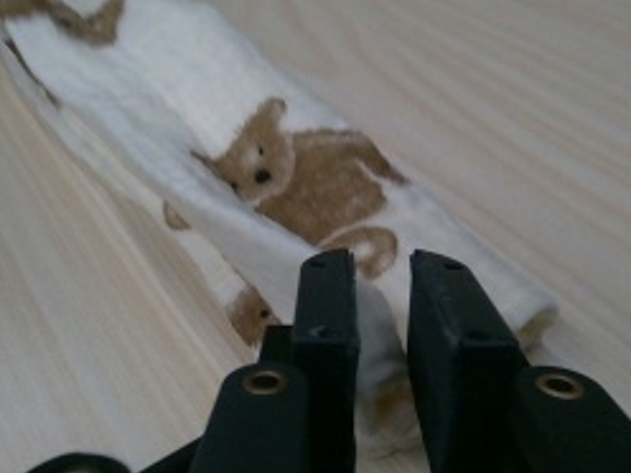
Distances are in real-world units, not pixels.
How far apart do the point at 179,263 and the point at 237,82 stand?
0.064 meters

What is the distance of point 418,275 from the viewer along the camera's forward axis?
0.091 m

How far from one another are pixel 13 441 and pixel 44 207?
8.2 cm

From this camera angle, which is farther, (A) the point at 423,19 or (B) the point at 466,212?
(A) the point at 423,19

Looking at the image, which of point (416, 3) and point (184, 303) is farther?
point (416, 3)

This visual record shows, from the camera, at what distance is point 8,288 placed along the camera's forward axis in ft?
0.575

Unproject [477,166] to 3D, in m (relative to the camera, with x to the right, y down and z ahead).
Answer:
(0.053, -0.023, 0.180)

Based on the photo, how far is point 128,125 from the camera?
0.183 meters

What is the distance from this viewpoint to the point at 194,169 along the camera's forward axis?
0.166m

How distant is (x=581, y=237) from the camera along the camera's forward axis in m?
0.159

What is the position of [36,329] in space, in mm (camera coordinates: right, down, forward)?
(-83, 28, 165)

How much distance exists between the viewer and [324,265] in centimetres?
9.3

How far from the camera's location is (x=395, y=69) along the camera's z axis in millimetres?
213

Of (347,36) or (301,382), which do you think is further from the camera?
(347,36)

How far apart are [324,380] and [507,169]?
12.7 cm

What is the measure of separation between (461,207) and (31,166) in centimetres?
15.6

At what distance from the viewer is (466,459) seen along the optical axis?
0.239ft

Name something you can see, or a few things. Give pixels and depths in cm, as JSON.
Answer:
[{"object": "cloth", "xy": [293, 179], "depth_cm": 16.1}]
